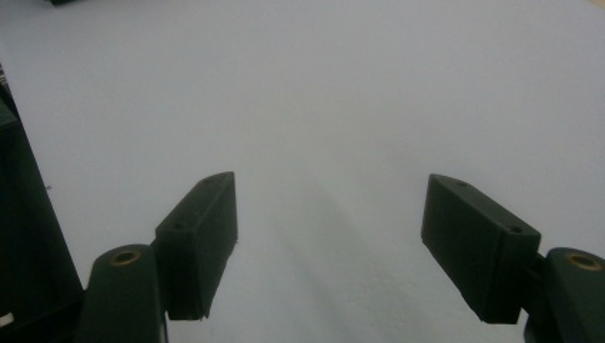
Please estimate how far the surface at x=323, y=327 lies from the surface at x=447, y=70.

8.9 inches.

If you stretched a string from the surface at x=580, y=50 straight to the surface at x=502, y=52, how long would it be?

2.8 inches.

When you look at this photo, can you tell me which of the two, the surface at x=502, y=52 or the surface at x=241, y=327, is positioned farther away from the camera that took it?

The surface at x=502, y=52.

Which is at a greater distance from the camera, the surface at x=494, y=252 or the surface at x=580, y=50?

The surface at x=580, y=50.

